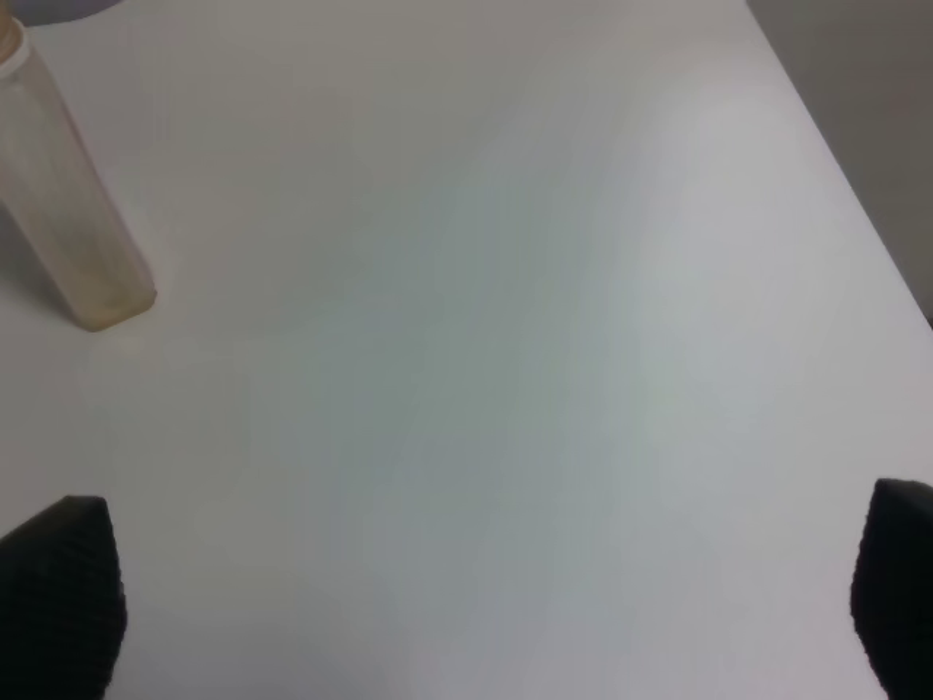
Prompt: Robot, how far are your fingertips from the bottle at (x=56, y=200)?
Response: 39.7 cm

